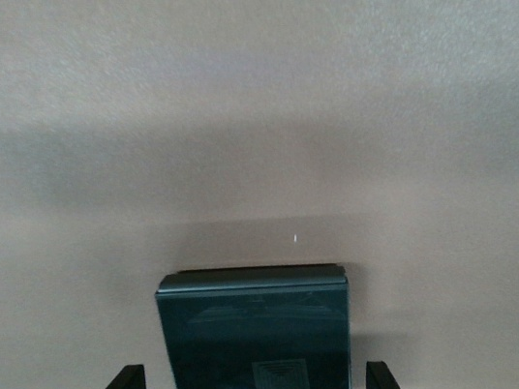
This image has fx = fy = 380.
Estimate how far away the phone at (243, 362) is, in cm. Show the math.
Physical size ≈ 6.7 cm
Endpoints: (171, 365), (349, 358)
Apparent size = √((349 − 171)² + (365 − 358)²) = 178 px
Distance from the camera = focal length × physical size ÷ apparent size = 380 × 6.7 ÷ 178 = 14.3 cm
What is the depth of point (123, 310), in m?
0.157
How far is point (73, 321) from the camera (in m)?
0.160
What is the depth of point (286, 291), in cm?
13.1
